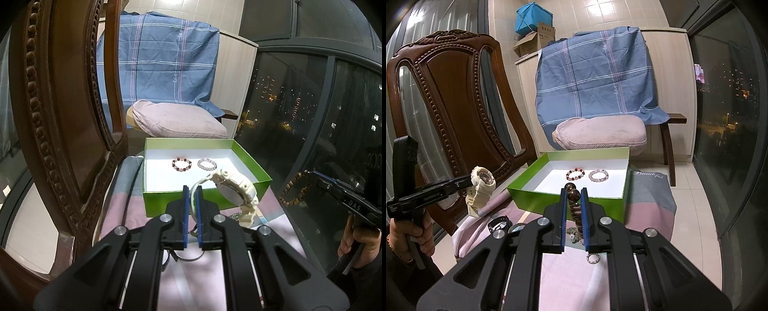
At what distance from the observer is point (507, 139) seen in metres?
1.383

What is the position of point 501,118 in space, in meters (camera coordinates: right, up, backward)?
(-0.725, 0.373, -1.312)

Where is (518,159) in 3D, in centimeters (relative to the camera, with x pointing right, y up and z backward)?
(-18.3, -1.2, -45.1)

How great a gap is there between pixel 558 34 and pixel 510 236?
1832 mm

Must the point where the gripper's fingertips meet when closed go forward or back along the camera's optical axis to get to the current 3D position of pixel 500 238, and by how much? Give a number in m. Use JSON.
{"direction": "back", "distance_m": 0.073}

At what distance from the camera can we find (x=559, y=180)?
44.9 cm

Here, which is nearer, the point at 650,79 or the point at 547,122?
the point at 650,79

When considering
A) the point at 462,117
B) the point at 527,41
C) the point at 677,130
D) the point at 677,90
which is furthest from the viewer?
the point at 527,41

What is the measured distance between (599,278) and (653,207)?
6.90 inches

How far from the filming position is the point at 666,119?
0.744 m

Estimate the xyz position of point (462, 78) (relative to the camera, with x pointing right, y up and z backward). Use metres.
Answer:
(-0.326, 0.225, -0.288)

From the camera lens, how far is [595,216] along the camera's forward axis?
0.269 ft

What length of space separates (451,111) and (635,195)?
506mm

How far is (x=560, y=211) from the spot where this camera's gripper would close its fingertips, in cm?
4.4

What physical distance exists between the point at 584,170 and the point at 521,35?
1.600 m

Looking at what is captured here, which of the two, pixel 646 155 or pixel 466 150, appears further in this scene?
pixel 646 155

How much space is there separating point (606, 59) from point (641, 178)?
93.1 cm

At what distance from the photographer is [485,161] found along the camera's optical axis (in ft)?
1.175

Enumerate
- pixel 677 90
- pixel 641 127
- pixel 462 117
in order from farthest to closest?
pixel 677 90
pixel 641 127
pixel 462 117

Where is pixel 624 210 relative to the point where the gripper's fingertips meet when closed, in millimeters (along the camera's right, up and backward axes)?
(91, -63, -117)

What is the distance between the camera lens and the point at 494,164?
38.1cm

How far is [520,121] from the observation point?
476 mm

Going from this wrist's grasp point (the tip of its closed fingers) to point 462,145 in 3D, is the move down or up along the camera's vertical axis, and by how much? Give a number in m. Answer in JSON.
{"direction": "up", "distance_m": 0.065}

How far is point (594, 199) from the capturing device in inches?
9.39

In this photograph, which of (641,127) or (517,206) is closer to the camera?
(517,206)

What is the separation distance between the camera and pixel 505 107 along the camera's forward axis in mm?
444

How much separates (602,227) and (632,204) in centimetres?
25.2
